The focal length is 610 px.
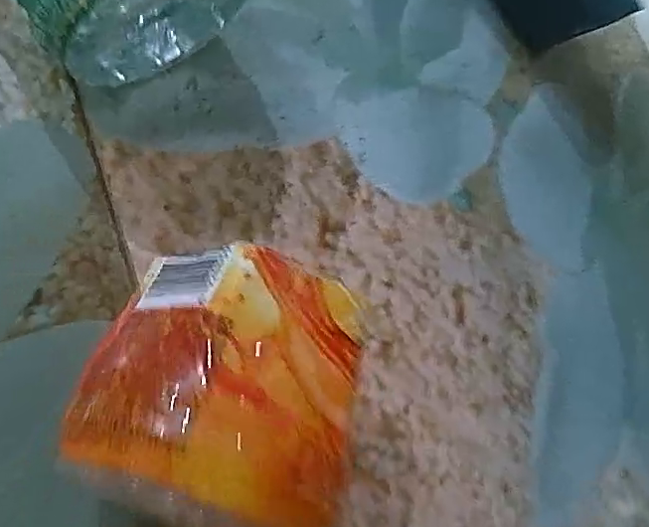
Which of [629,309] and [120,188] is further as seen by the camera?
[629,309]

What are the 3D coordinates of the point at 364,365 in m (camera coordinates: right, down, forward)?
(0.013, 0.032, 0.196)

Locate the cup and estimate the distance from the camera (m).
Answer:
(218,405), 0.107 m

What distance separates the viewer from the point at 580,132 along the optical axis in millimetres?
273

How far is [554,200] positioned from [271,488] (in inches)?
7.74

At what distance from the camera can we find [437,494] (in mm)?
200

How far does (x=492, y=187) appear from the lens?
0.24m

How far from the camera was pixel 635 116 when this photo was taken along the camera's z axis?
302mm

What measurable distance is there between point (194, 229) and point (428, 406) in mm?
98

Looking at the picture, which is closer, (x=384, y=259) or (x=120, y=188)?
(x=120, y=188)

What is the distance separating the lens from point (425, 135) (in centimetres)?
22.6

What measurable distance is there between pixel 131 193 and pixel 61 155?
2.4 cm

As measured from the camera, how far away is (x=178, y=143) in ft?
0.60

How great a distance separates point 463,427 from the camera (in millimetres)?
210

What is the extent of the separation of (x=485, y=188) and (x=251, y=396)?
0.512 ft

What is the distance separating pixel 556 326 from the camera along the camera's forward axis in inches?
9.45

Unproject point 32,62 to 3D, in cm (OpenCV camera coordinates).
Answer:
(-8.4, -6.7, 16.7)

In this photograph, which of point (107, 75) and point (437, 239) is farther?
point (437, 239)
